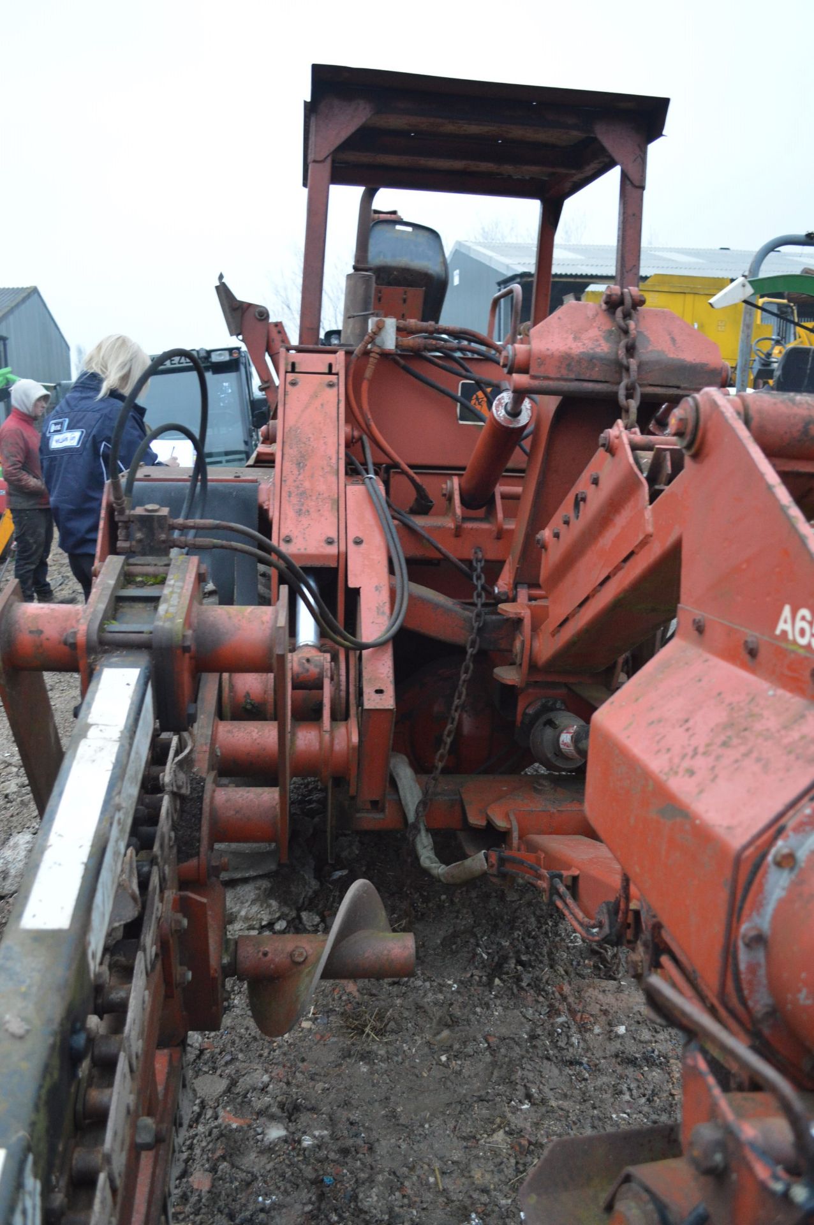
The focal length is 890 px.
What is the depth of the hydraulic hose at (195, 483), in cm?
235.6
